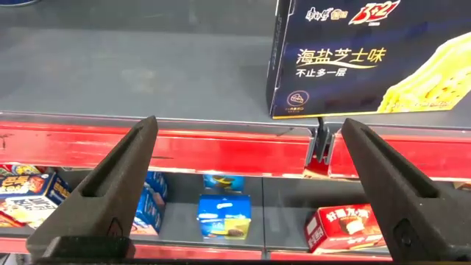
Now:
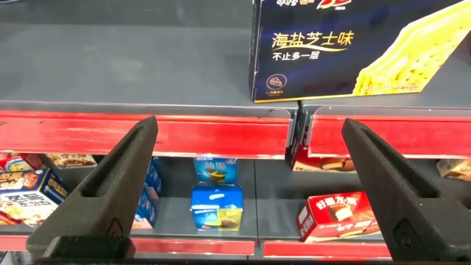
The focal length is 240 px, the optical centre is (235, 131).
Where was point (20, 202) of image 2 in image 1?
[26, 206]
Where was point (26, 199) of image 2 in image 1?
[31, 203]
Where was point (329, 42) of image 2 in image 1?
[358, 59]
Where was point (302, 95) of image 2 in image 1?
[323, 112]
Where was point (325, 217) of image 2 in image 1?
[336, 229]
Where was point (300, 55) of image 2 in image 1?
[326, 72]
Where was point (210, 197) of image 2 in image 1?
[217, 206]
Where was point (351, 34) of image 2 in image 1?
[383, 51]
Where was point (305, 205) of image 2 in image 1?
[315, 216]
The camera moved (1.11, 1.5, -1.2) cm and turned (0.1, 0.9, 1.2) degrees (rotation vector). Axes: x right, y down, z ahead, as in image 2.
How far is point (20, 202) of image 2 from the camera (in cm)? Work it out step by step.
In image 1: (26, 206)
Lens distortion: small
Without the rotation = (26, 206) rotated by (-0.1, -0.9, -1.2) degrees = (21, 212)
Parallax in y = 212 − 202 = 10 px
Pixels from centre = 212 − 131 = 81 px
Depth = (focal length × move down − pixels from centre × move ahead) / parallax = (240 × 1.5 − 81 × (-1.2)) / 10 = (360 − (-97.2)) / 10 = 457.2 / 10 = 45.7 cm
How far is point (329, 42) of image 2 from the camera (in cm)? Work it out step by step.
In image 1: (358, 59)
Lens distortion: small
Without the rotation = (358, 59) rotated by (-0.1, -0.9, -1.2) degrees = (352, 58)
Parallax in x = 352 − 329 = 23 px
Pixels from centre = 352 − 235 = 117 px
Depth = (focal length × move right − pixels from centre × move ahead) / parallax = (240 × 1.11 − 117 × (-1.2)) / 23 = (266.4 − (-140.4)) / 23 = 406.8 / 23 = 17.7 cm
